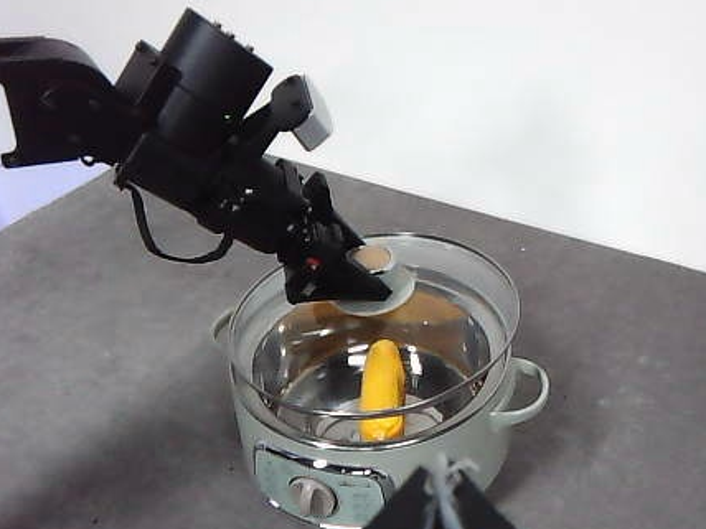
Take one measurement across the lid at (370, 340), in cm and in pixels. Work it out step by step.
Real size ≈ 24.2 cm
Endpoints: (230, 353), (515, 327)
Apparent size = √((515 - 230)² + (353 - 327)²) = 286 px
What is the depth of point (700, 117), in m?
0.83
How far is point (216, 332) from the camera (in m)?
0.67
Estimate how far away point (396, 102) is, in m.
1.00
